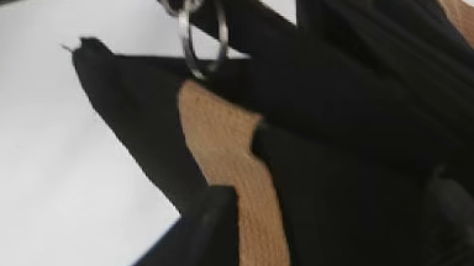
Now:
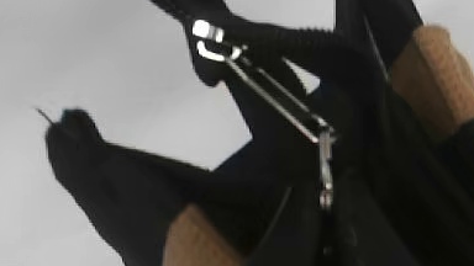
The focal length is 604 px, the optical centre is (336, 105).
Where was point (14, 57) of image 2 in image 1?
[57, 82]
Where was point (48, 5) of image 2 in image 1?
[74, 33]
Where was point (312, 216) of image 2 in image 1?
on the gripper
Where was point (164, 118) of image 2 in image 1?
hidden
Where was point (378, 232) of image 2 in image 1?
on the gripper
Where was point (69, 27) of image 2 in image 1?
hidden
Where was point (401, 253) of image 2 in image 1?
on the gripper
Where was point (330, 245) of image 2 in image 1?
on the gripper
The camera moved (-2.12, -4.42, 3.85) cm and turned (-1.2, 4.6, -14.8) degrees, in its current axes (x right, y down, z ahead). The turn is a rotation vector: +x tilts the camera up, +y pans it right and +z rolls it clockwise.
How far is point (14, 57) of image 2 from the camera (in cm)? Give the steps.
Same point in image 1: (57, 82)
Lens distortion: small
Without the rotation = (57, 82) rotated by (1.2, -4.6, 14.8) degrees = (13, -12)
Disparity in y = -12 - 57 = -69 px
Pixels from centre = -12 - 105 = -117 px
Depth = (focal length * move down - pixels from centre * move ahead) / disparity = (604 * (-4.42) - (-117) * 3.85) / (-69) = (-2669.68 - (-450.45)) / (-69) = -2219.23 / (-69) = 32.2 cm
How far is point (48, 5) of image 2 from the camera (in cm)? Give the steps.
Same point in image 1: (74, 33)
Lens distortion: small
Without the rotation = (74, 33) rotated by (1.2, -4.6, 14.8) degrees = (44, -56)
Disparity in y = -56 - 5 = -61 px
Pixels from centre = -56 - 105 = -161 px
Depth = (focal length * move down - pixels from centre * move ahead) / disparity = (604 * (-4.42) - (-161) * 3.85) / (-61) = (-2669.68 - (-619.85)) / (-61) = -2049.83 / (-61) = 33.6 cm
